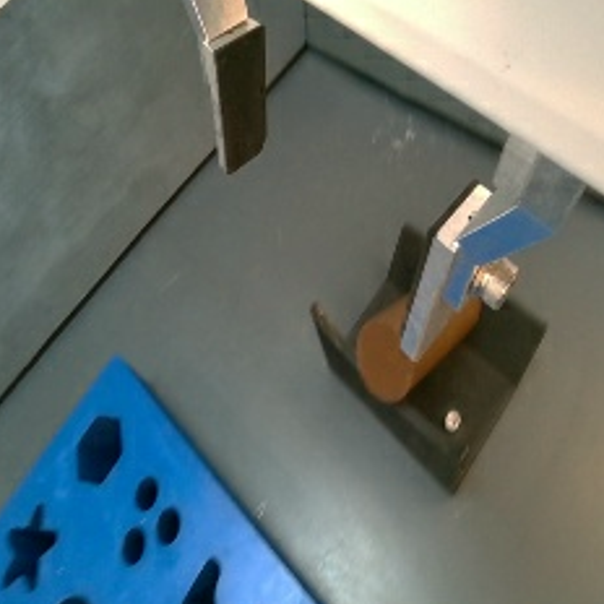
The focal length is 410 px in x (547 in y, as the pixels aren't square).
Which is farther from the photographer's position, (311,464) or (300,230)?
(300,230)

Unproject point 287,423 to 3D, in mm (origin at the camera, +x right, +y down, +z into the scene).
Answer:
(-12, 75, 334)

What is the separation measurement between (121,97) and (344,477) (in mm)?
376

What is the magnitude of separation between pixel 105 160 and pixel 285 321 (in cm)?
24.5

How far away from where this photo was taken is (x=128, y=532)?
0.28 metres

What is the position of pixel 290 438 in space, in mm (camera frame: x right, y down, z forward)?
(-9, 83, 329)

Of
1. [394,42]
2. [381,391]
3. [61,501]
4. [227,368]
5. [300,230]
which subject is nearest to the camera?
[394,42]

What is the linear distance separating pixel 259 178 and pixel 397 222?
160 millimetres

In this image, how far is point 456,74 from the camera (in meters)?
0.07

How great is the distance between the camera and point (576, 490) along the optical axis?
0.878 feet

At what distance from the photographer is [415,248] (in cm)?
33.4

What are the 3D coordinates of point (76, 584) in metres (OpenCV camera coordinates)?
(-0.154, 0.145, 0.270)

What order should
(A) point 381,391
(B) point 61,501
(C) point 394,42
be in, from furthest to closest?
(B) point 61,501, (A) point 381,391, (C) point 394,42

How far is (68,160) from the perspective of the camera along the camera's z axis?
425mm

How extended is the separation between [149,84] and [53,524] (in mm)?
343

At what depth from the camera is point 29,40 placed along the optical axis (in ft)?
1.34

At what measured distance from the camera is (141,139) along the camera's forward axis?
45.0 cm

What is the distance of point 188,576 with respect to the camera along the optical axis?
0.26 metres

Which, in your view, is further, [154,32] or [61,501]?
[154,32]

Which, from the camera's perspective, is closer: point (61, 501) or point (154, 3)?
point (61, 501)

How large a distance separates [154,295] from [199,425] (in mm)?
129

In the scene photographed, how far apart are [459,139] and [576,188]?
35.9 cm

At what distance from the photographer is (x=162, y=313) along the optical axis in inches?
16.20
